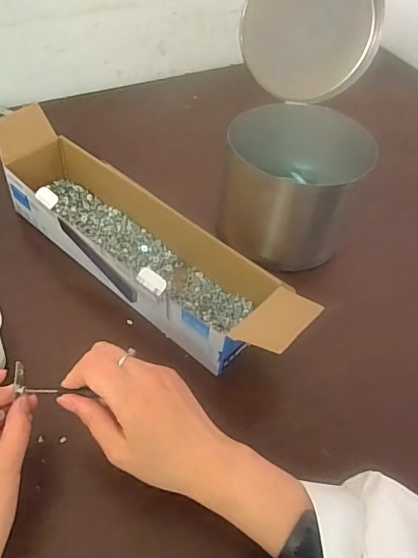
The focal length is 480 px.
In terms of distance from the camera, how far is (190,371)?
1.493 feet

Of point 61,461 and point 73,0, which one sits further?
point 73,0

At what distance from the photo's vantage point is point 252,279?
47.0cm

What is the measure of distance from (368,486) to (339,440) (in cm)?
8.1

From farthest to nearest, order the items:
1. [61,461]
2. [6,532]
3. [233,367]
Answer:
1. [233,367]
2. [61,461]
3. [6,532]

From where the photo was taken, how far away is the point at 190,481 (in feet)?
1.056

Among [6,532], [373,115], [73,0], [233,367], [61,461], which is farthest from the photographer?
[373,115]

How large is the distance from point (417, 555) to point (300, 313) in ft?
0.606

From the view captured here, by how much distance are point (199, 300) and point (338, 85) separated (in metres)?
0.300

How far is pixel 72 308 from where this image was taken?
498 millimetres

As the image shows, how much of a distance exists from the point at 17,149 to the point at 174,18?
16.26 inches

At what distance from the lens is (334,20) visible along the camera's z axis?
54.3 cm

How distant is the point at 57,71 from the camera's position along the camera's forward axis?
0.745 m

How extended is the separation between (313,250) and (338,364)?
0.493 ft

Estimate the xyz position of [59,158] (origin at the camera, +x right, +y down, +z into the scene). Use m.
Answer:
(-0.187, -0.150, 0.581)

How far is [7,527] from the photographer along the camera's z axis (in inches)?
12.09

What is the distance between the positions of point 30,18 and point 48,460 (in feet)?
2.031

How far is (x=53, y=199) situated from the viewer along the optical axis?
1.599 ft

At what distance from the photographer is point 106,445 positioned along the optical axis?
327mm

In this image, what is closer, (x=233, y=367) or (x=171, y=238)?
(x=233, y=367)

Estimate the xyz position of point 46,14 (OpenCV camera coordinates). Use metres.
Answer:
(-0.239, -0.387, 0.684)

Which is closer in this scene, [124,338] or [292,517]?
[292,517]

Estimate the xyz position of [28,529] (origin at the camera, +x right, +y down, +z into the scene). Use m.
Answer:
(-0.137, 0.190, 0.349)
